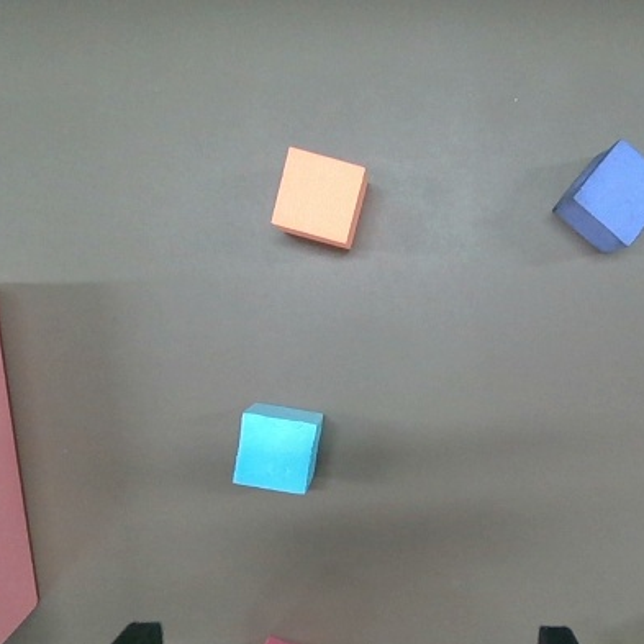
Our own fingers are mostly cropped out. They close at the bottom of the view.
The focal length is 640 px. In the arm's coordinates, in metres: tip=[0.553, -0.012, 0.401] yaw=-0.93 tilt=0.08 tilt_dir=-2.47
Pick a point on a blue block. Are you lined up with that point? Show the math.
Blue block: pixel (620, 192)
Going straight down, the gripper lands at: (381, 394)
Error right in the image ~ 0.191 m
Error up in the image ~ 0.164 m
Image right, in the arm's axes = (cos(yaw), sin(yaw)) = (cos(-0.93), sin(-0.93)) = (0.598, -0.802)
Image up, in the arm's axes = (-sin(yaw), cos(yaw)) = (0.802, 0.598)
Move = error right * image right + error up * image up = 0.191 * (0.598, -0.802) + 0.164 * (0.802, 0.598) = (0.246, -0.055) m
New position = tip + move = (0.553, -0.012) + (0.246, -0.055) = (0.799, -0.067) m
Length of the move = sqrt(0.246**2 + (-0.055)**2) = 0.252 m
Lined up (within 0.02 m)? 0.252 >= 0.02, so no
